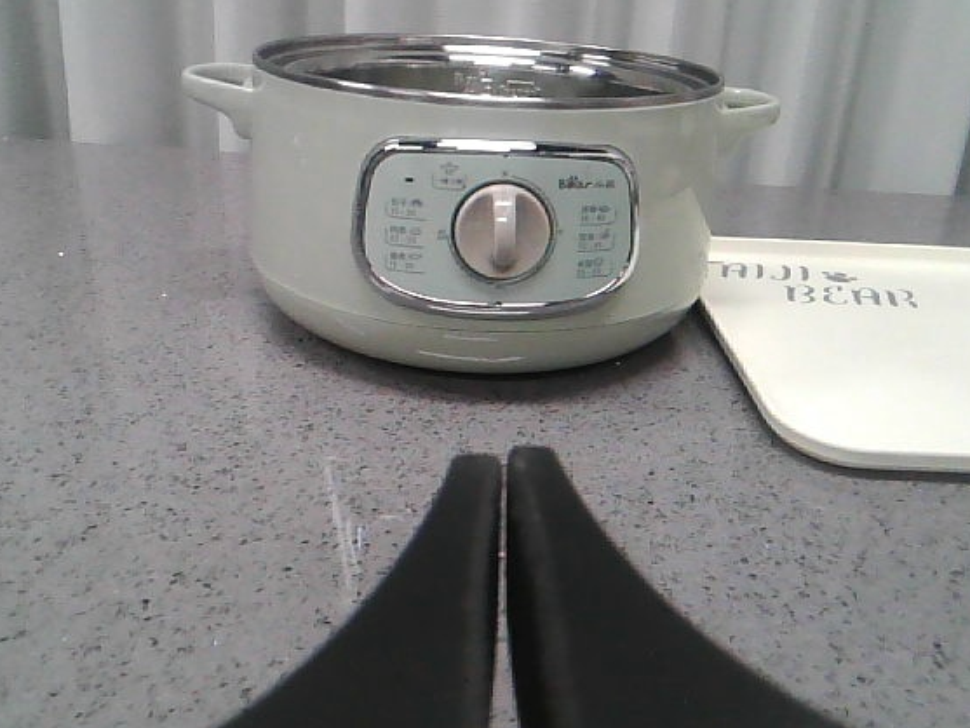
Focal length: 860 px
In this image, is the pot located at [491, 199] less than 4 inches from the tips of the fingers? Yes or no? no
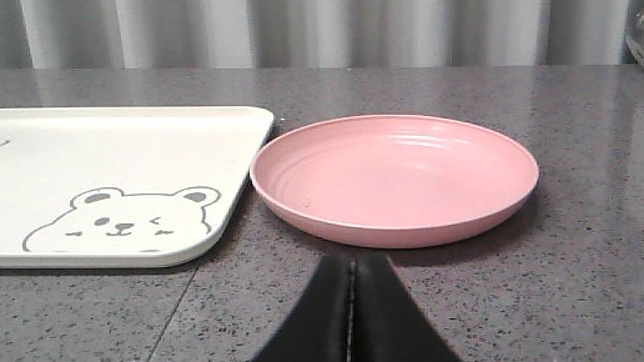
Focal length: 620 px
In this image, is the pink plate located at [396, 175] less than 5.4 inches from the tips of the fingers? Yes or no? no
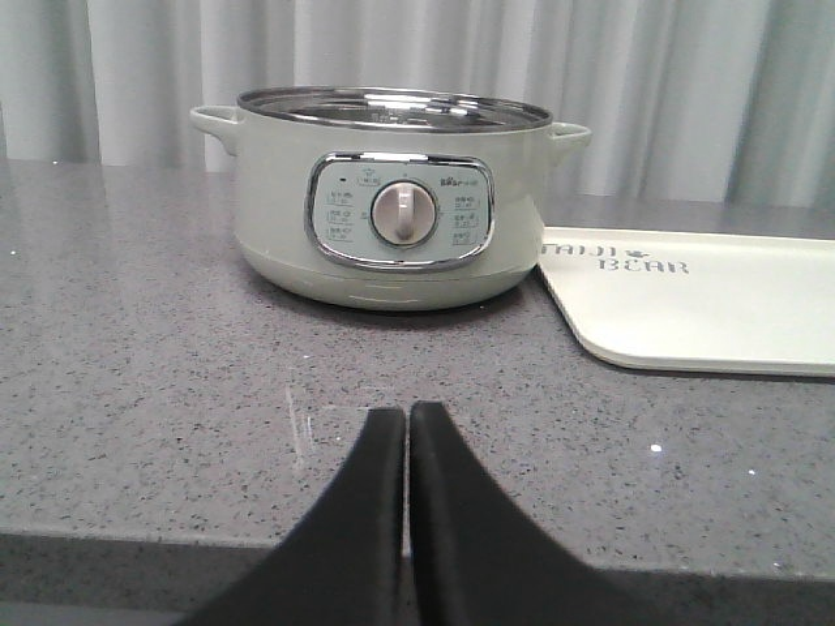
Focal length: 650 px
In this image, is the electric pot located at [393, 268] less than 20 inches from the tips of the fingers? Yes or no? yes
